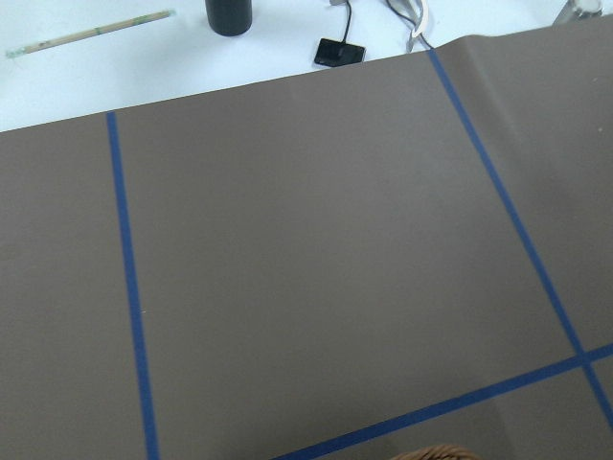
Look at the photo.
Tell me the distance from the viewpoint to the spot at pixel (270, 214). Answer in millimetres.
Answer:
About 469 millimetres.
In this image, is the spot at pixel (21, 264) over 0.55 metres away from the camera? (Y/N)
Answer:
N.
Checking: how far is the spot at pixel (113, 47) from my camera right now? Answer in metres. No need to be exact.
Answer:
About 0.68 metres.
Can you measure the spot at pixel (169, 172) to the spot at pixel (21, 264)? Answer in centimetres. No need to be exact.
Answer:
About 17 centimetres.
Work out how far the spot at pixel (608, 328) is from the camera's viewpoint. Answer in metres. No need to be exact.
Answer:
About 0.44 metres.
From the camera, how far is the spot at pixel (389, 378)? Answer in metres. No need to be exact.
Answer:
About 0.41 metres.
